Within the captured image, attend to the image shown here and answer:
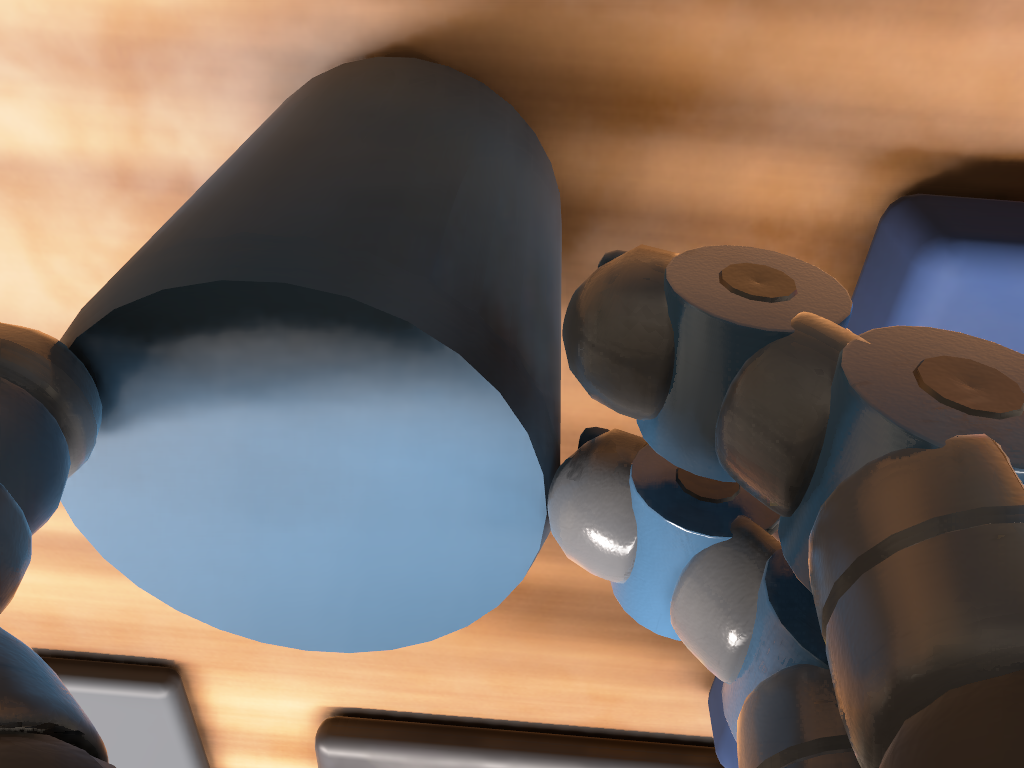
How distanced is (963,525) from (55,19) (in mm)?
207

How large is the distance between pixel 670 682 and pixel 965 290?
20.7 centimetres

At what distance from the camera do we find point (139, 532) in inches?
4.95

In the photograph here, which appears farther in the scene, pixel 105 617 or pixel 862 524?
pixel 105 617

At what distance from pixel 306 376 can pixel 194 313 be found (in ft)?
0.053

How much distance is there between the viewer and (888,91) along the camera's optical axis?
180 mm

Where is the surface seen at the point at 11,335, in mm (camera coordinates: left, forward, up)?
(62, 98, 6)

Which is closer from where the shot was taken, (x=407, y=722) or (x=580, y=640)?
(x=580, y=640)

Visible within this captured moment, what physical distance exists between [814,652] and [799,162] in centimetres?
14.0

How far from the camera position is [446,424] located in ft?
0.358

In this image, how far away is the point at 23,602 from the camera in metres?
0.310

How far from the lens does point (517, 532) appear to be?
121mm

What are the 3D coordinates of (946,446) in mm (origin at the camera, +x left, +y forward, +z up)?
(-36, 66, -5)

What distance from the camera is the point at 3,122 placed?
0.195 meters

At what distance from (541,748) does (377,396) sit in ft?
0.902

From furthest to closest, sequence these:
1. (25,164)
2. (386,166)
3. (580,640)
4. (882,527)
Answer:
(580,640) → (25,164) → (386,166) → (882,527)

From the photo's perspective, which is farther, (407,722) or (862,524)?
(407,722)

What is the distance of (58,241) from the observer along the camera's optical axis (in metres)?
0.214

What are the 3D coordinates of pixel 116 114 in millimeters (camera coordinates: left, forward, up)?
(97, 193, 66)

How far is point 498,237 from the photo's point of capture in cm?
13.1

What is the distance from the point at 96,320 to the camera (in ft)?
0.336

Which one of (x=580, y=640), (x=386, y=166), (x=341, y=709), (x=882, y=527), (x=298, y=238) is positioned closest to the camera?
(x=882, y=527)

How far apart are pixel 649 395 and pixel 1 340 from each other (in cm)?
7.9
